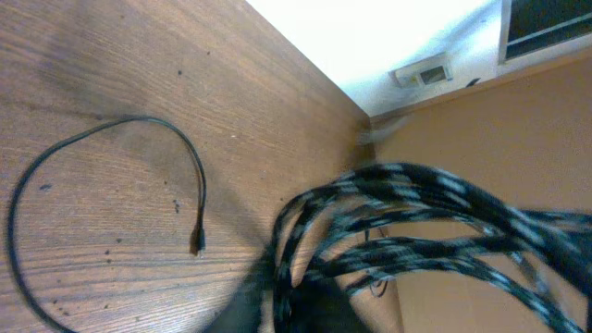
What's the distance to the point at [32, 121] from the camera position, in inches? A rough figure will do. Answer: 8 inches.
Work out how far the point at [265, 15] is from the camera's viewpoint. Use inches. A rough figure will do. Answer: 21 inches.
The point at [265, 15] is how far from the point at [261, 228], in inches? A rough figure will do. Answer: 15 inches.
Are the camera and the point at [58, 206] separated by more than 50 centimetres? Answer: Nope.
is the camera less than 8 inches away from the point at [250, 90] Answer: Nope.
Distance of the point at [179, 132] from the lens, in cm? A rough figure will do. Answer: 31 centimetres.
